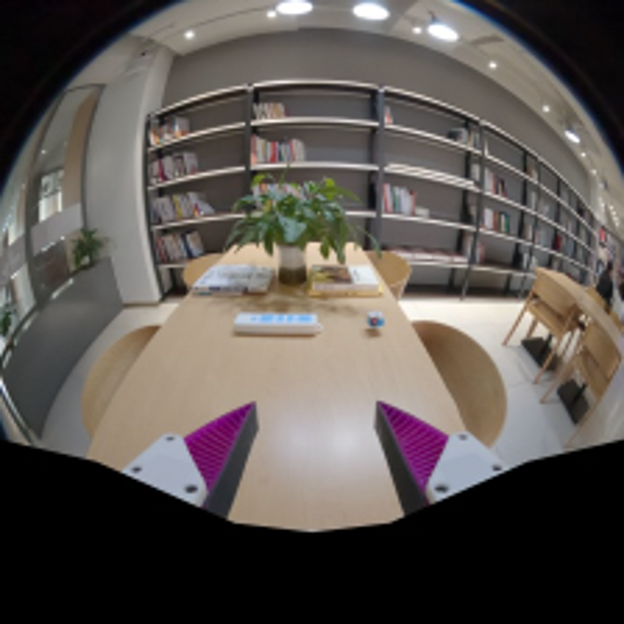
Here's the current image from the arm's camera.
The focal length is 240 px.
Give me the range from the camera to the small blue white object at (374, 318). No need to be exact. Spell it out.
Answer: twenty-two inches
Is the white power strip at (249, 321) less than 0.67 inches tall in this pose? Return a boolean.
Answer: false
